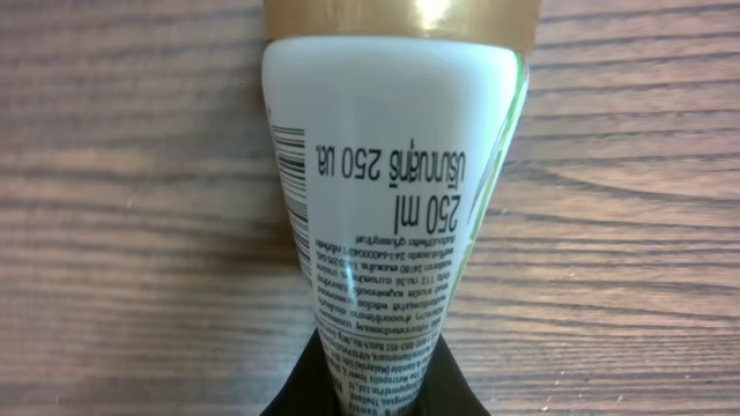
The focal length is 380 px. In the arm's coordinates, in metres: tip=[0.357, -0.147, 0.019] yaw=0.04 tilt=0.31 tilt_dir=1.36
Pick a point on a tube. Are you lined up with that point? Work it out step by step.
Tube: at (394, 74)
Spot straight below the gripper: (361, 298)
Error right in the picture ≈ 0.002 m
Error up in the picture ≈ 0.061 m
Picture right, in the arm's axes = (cos(yaw), sin(yaw)) = (cos(0.04), sin(0.04)) = (0.999, 0.040)
Picture up, in the arm's axes = (-sin(yaw), cos(yaw)) = (-0.040, 0.999)
Move = error right × picture right + error up × picture up = 0.002 × (0.999, 0.040) + 0.061 × (-0.040, 0.999) = (0.000, 0.061) m
Goal = tip + move = (0.357, -0.147) + (0.000, 0.061) = (0.357, -0.086) m
Length of the move = √(0.000² + 0.061²) = 0.061 m
Lined up (within 0.02 m)? 0.061 ≥ 0.02, so no
